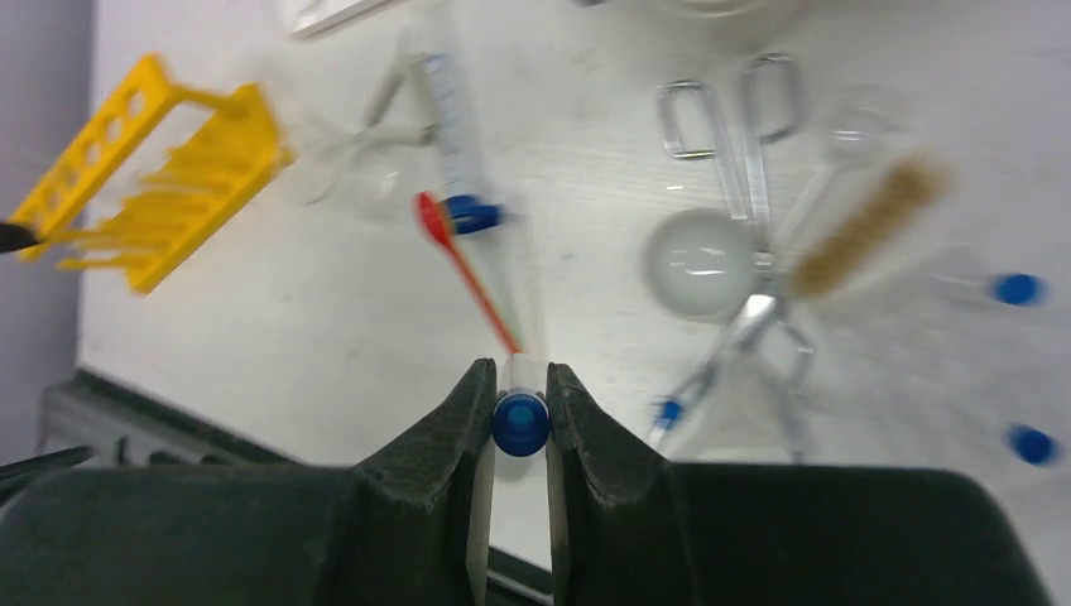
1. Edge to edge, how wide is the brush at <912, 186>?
2.4 cm
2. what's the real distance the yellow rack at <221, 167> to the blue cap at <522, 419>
46.7 cm
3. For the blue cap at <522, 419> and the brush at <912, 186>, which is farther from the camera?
the brush
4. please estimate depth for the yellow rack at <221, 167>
47.1 cm
